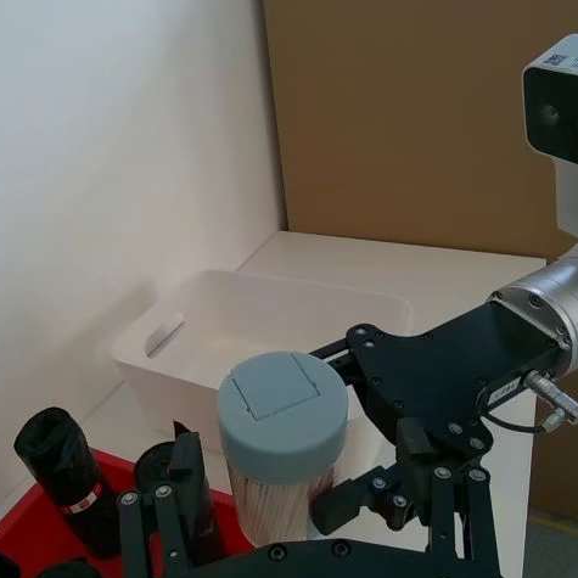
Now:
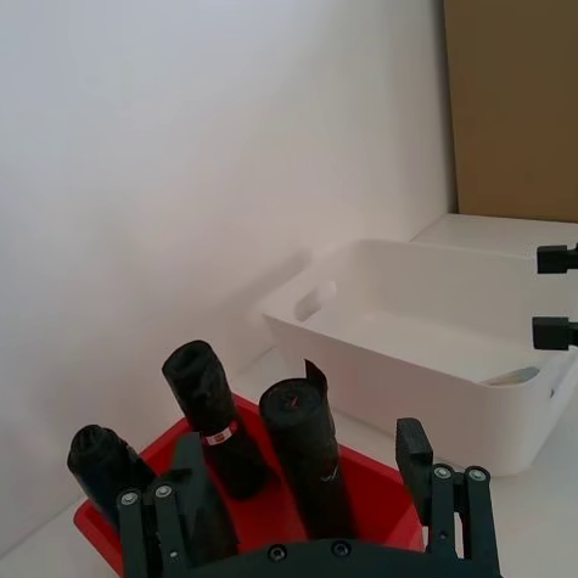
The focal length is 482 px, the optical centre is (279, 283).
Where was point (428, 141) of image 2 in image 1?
[259, 165]
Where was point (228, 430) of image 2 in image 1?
[92, 494]
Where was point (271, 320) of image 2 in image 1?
[125, 365]
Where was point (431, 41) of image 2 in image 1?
[257, 72]
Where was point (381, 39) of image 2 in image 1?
[212, 70]
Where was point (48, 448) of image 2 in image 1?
out of view
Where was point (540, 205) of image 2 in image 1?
[357, 224]
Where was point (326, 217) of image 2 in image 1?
[168, 245]
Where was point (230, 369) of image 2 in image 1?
[78, 413]
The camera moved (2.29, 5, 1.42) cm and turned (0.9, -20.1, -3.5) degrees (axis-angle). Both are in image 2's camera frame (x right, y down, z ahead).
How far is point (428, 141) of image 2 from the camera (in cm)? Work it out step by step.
In image 1: (259, 165)
Lens distortion: small
Corrected for the turn = (259, 165) rotated by (-0.9, 20.1, 3.5) degrees = (440, 172)
Parallax in y = 172 - 141 = 31 px
Pixels from centre = 172 - 283 = -111 px
Depth = (focal length × move down - pixels from centre × move ahead) / parallax = (482 × 5 - (-111) × 1.42) / 31 = (2410 - (-157.62)) / 31 = 2567.62 / 31 = 82.8 cm
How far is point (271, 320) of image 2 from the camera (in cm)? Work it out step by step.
In image 1: (125, 365)
Lens distortion: small
Corrected for the turn = (125, 365) rotated by (-0.9, 20.1, 3.5) degrees = (294, 365)
Parallax in y = 365 - 320 = 45 px
Pixels from centre = 365 - 283 = 82 px
Depth = (focal length × move down - pixels from centre × move ahead) / parallax = (482 × 5 - 82 × 1.42) / 45 = (2410 - 116.44) / 45 = 2293.56 / 45 = 51.0 cm
